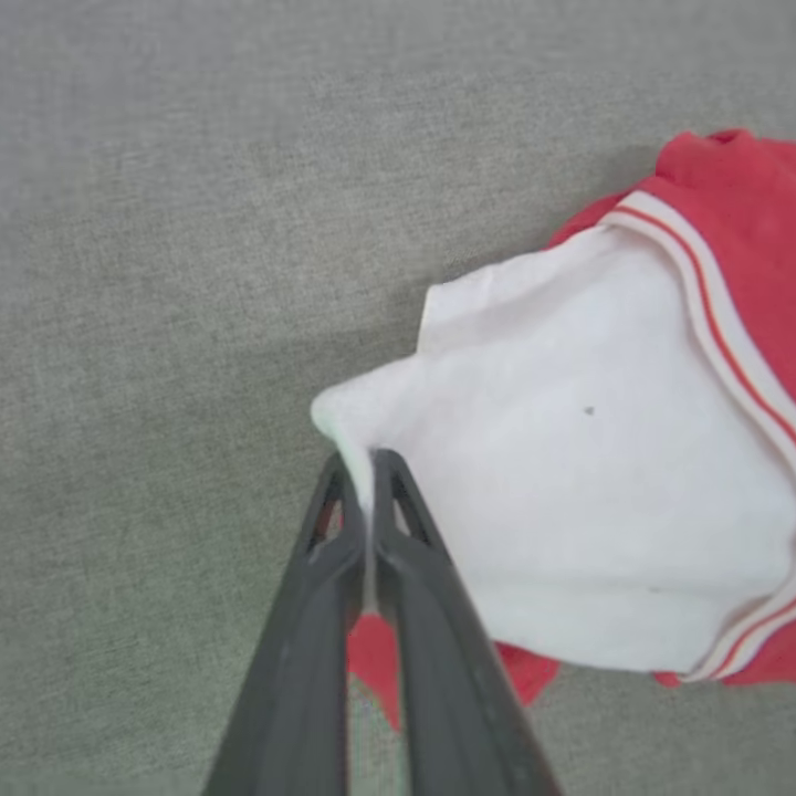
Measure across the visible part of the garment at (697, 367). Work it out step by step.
Physical size ≈ 16.8 cm
Endpoints: (695, 679), (700, 139)
Apparent size = √((700 - 695)² + (679 - 139)²) = 540 px
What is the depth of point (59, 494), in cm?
15.9
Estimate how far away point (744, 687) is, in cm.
17.1
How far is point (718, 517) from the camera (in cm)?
14.7
